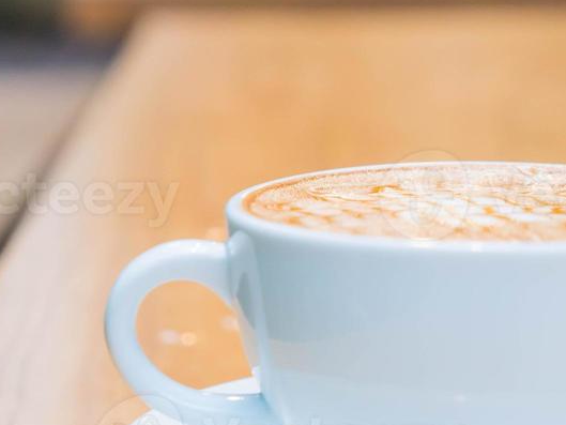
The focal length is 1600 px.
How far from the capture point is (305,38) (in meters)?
1.57

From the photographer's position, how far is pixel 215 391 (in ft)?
1.48

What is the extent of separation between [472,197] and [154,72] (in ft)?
3.06

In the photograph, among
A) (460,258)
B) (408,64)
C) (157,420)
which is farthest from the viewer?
(408,64)

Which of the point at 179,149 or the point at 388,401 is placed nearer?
the point at 388,401

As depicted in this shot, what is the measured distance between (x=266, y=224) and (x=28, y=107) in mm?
2236

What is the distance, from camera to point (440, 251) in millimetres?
357

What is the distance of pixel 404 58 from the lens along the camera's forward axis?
4.61 feet

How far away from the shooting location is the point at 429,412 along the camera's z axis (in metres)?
0.37

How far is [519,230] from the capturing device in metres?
0.38

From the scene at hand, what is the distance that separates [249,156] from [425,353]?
0.59m

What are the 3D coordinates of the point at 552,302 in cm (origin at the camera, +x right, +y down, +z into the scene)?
(6, 2, 36)

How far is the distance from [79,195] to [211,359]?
283 mm

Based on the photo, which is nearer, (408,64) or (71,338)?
(71,338)

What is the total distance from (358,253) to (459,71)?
0.97 m

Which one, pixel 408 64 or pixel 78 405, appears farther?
pixel 408 64

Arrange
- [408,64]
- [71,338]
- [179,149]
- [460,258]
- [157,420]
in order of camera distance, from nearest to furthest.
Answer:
1. [460,258]
2. [157,420]
3. [71,338]
4. [179,149]
5. [408,64]

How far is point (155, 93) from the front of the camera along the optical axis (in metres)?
1.21

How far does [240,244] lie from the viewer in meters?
0.40

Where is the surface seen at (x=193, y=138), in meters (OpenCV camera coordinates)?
(-0.06, -0.05, 1.01)

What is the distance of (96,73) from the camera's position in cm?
461

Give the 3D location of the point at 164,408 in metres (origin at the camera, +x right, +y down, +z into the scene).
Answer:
(-0.03, 0.05, 0.44)

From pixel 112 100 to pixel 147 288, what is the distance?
30.1 inches
